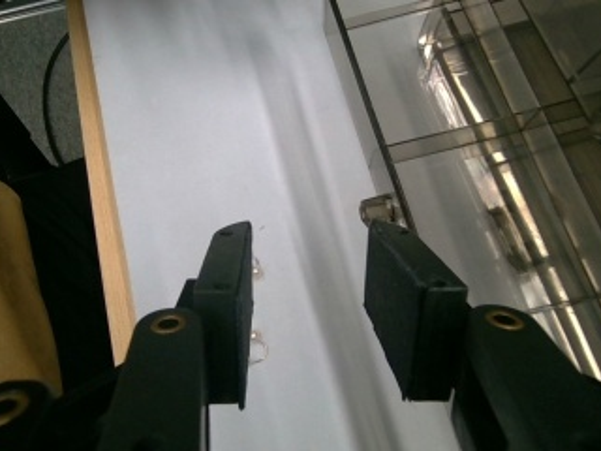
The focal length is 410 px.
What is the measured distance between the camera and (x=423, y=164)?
0.695 feet

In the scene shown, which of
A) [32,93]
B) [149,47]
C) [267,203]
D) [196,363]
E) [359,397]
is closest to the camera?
[196,363]

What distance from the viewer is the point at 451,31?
200 mm

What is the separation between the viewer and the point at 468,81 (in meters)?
0.198

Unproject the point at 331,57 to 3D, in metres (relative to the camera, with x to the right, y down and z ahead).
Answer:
(0.017, -0.094, 0.230)

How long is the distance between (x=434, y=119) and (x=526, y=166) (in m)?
0.060

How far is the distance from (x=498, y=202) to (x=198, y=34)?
18.6cm

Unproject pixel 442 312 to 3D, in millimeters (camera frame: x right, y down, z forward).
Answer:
(25, 16, 75)

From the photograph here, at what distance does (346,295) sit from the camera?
19.2 cm

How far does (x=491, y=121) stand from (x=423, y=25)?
8.4cm

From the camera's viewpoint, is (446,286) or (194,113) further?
(194,113)

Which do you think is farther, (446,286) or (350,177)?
(350,177)

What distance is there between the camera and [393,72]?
0.227 metres

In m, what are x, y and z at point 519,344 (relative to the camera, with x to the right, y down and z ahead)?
(0.034, 0.019, 0.066)

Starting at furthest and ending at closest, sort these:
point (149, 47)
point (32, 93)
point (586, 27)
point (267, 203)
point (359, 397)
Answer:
point (32, 93)
point (149, 47)
point (267, 203)
point (359, 397)
point (586, 27)

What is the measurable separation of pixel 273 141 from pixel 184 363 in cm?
16.8

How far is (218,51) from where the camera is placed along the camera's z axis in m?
0.231

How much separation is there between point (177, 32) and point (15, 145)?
0.312 meters

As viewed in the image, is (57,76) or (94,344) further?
(57,76)

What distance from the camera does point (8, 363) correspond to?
0.597ft

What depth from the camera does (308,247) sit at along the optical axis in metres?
0.199

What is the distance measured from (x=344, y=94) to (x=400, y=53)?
4.2 cm

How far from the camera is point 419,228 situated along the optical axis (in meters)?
0.202
